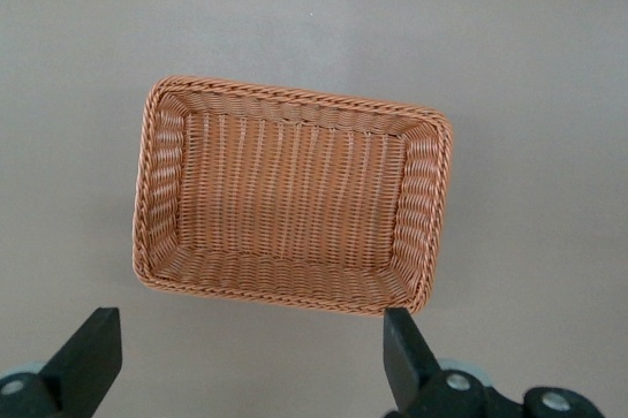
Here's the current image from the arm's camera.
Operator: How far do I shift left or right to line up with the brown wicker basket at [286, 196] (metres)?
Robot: Right: 0.016 m
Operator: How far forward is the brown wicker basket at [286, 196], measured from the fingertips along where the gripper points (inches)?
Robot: Around 15.4 in
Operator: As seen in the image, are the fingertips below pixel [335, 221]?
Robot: Yes
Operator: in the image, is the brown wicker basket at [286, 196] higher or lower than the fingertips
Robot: Higher
